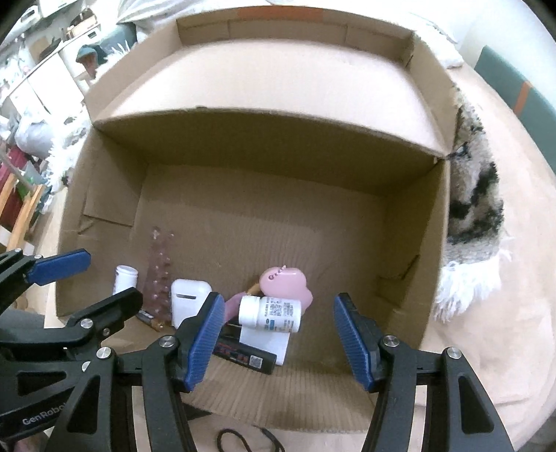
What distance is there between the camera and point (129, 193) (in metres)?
0.21

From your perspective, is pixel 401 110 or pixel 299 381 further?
pixel 299 381

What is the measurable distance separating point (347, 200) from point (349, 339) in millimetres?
148

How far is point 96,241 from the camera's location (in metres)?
0.17

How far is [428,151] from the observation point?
0.11 m

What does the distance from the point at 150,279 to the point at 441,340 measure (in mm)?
325

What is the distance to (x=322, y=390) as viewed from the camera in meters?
0.14

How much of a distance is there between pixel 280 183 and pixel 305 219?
0.04m

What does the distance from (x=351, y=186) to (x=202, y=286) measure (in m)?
0.17

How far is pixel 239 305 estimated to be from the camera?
0.18 metres

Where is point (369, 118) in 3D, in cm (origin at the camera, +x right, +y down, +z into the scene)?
(5.3, -6.4, 11.5)

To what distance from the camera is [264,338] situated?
17.1 cm

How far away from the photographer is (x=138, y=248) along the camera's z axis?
0.22 meters

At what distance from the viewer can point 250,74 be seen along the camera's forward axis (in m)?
0.14

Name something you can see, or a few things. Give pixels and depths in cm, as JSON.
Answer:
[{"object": "white earbud case", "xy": [189, 304], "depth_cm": 18.8}, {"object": "pink case", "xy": [285, 285], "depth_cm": 17.7}, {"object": "small white bottle", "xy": [125, 278], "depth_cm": 19.4}, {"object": "translucent brown comb", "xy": [159, 276], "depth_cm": 21.2}, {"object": "white box", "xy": [266, 345], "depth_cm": 17.0}, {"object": "black box", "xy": [245, 355], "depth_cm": 16.0}]

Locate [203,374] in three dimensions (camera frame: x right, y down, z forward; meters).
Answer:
(-0.029, 0.056, 0.070)

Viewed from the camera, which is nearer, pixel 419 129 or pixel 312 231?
pixel 419 129

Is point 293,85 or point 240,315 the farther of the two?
point 240,315
